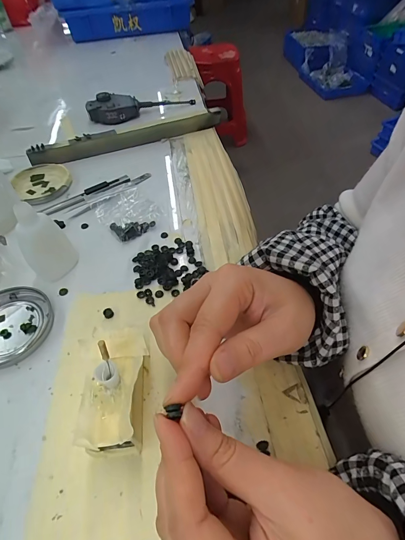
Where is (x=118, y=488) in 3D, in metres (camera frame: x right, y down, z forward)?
(-0.055, 0.142, 0.200)

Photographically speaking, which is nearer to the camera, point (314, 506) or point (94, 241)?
point (314, 506)

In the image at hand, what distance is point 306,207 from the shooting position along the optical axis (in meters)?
2.020

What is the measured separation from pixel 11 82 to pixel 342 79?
2.436 metres

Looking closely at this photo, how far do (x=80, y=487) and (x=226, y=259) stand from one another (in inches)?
8.67

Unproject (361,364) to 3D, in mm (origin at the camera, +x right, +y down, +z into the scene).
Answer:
(110, 65, 212)

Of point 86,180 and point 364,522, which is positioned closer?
point 364,522

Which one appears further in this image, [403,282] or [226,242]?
[226,242]

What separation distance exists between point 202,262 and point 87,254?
0.416 ft

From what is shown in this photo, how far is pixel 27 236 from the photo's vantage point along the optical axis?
10.98 inches

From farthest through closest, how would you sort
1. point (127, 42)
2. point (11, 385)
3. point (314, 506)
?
1. point (127, 42)
2. point (11, 385)
3. point (314, 506)

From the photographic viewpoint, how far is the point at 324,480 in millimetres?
141

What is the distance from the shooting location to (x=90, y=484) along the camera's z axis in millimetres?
201

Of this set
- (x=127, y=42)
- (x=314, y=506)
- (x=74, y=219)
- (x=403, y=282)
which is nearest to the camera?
(x=314, y=506)

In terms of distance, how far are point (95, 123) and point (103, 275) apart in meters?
0.345

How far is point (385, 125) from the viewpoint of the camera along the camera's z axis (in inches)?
65.05

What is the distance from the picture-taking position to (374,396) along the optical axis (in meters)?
0.202

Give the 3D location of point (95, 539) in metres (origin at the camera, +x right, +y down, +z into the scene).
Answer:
(-0.064, 0.162, 0.184)

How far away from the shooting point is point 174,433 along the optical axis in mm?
139

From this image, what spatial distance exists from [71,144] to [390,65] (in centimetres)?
246.3

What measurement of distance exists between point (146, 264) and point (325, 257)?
0.171 metres

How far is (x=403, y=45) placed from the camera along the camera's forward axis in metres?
1.977

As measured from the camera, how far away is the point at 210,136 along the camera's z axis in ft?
1.611
